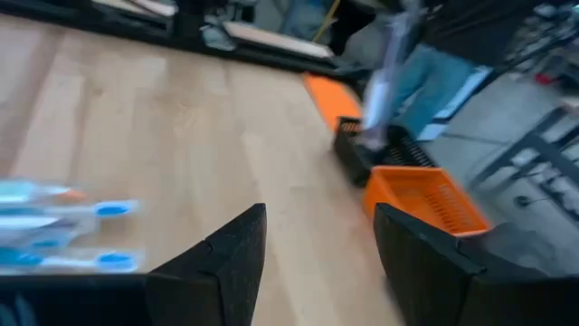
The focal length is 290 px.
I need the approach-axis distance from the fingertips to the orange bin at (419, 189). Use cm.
32.8 cm.

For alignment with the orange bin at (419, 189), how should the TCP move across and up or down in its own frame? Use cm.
19.5 cm right / 14.8 cm down.

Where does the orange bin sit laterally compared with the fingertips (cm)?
19.5 cm right.

